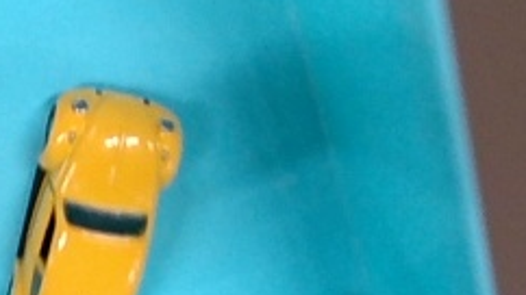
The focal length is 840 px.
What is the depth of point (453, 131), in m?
0.239
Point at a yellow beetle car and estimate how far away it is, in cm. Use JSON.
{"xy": [114, 146], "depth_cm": 29.7}
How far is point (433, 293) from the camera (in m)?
0.296
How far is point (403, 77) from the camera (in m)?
0.250
